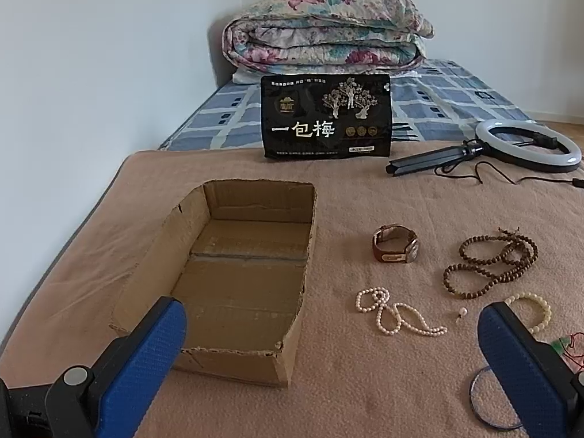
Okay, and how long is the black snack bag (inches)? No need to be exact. My estimate is 9 inches.
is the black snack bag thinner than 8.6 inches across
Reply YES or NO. YES
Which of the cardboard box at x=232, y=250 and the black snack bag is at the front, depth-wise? Going with the cardboard box.
